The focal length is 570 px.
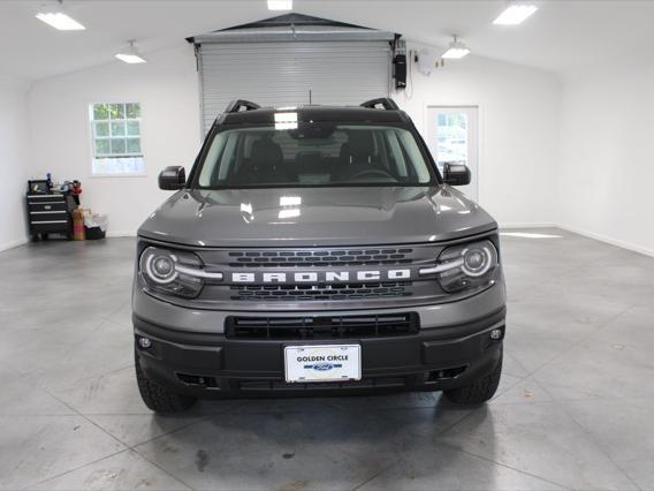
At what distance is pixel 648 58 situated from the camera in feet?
23.1

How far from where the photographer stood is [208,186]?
111 inches

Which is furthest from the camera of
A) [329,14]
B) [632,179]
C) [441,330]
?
[329,14]

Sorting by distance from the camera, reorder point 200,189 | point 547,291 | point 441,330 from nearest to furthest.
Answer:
point 441,330 → point 200,189 → point 547,291

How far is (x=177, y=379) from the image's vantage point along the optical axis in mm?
2090

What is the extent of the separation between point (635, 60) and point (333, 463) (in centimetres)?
729

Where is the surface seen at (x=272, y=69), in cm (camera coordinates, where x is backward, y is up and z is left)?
(-1006, 309, 96)

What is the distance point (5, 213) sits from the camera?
29.2ft

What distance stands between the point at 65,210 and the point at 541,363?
8.36 m

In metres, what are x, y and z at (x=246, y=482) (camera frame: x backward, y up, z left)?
(-2.12, -0.88, 0.30)

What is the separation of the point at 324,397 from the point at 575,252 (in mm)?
6267

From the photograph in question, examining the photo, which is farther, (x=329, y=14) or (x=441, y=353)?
(x=329, y=14)

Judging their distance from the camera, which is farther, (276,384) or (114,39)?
(114,39)

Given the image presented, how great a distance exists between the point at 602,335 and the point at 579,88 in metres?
6.63

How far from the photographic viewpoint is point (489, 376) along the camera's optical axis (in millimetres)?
2535

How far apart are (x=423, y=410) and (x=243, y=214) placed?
1.28m

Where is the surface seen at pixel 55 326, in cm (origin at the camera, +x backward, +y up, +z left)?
(-434, -61, 205)

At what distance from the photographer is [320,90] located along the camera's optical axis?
1016cm

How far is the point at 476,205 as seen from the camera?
240cm

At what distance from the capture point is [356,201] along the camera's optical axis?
236cm

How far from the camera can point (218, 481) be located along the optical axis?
2.13 meters

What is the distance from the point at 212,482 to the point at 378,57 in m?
9.15
